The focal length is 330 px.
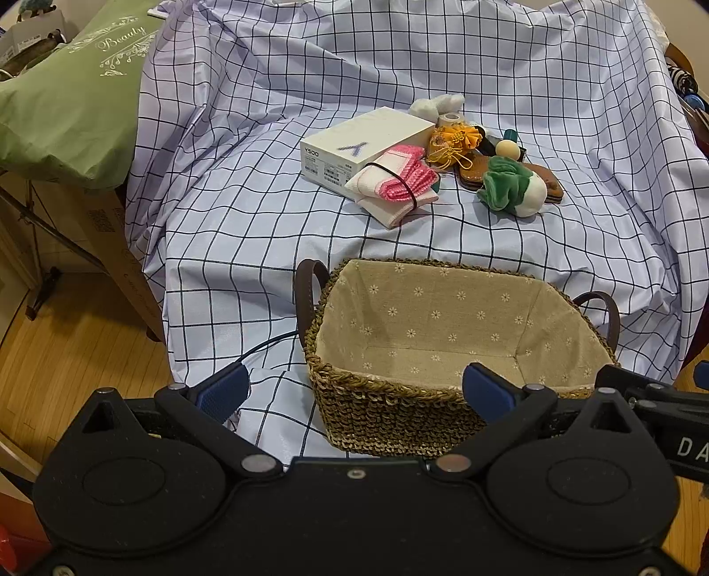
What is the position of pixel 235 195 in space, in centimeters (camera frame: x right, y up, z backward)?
(-15.5, 11.9, -38.6)

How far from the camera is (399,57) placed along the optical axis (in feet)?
1.653

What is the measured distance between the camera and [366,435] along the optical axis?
0.202 meters

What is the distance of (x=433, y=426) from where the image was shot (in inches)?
7.34

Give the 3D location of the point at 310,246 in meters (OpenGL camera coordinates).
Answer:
(-0.048, 0.044, -0.333)

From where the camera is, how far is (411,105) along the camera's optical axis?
20.07 inches

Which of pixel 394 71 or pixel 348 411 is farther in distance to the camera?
pixel 394 71

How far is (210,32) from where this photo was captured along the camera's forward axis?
422mm

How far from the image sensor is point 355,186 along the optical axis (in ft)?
1.086

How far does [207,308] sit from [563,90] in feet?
2.301

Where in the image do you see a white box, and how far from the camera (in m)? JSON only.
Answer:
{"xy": [354, 142], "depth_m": 0.371}

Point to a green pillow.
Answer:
(75, 97)

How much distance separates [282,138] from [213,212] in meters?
0.184

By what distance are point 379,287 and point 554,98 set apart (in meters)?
0.521

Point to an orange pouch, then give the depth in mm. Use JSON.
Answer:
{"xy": [453, 142], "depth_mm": 392}

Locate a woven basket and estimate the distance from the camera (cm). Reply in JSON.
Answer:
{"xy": [399, 412], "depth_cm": 18.3}

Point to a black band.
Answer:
(404,183)

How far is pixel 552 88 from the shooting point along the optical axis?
457mm

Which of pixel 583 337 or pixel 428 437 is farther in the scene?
pixel 583 337

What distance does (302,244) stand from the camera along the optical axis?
33.4 centimetres

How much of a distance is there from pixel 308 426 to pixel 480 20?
0.680 metres

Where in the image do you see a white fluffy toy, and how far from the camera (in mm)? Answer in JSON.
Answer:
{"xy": [437, 103], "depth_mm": 501}

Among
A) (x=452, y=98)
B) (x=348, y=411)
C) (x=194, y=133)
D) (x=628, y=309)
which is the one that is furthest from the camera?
(x=452, y=98)
